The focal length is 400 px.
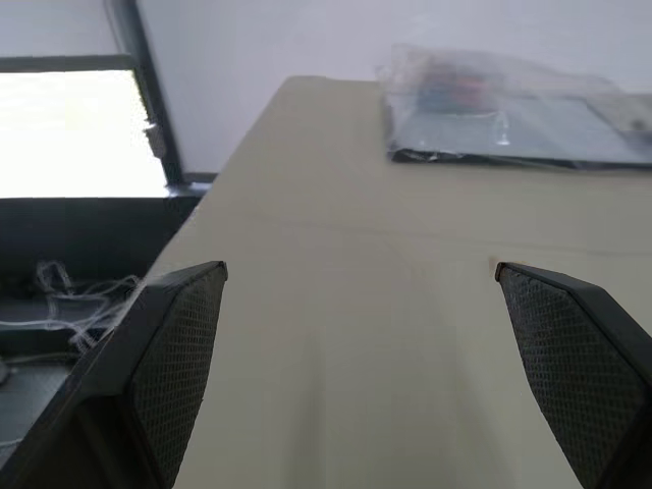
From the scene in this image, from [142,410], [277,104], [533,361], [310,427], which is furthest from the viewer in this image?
[277,104]

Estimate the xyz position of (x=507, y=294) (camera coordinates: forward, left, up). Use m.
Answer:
(0.098, -0.045, -0.011)

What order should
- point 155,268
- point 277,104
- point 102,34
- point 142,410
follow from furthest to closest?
1. point 102,34
2. point 277,104
3. point 155,268
4. point 142,410

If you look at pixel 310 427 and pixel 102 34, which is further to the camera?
pixel 102 34

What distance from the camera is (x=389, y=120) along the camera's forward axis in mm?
495

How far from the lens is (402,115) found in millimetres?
501

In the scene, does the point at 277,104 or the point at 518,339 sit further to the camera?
the point at 277,104

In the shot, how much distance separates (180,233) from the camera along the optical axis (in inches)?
13.23

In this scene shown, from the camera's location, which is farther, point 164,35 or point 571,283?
point 164,35

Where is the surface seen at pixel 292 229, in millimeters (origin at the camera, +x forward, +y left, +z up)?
(337, 25, 15)

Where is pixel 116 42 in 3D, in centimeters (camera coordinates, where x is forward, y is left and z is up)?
(85.7, 44.2, 44.2)

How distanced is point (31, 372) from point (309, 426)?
980 mm

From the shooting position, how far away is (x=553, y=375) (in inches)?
3.06

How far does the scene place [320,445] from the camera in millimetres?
183

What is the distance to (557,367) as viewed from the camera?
7.6 cm

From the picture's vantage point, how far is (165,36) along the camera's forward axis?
0.872 meters

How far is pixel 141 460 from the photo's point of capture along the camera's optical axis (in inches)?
2.38

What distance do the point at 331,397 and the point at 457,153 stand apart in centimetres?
31.6

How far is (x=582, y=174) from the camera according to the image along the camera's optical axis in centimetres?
40.8

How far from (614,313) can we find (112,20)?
1032 millimetres

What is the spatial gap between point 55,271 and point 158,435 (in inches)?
44.45

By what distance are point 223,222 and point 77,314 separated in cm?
78.3

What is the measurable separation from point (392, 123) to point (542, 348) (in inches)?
17.16
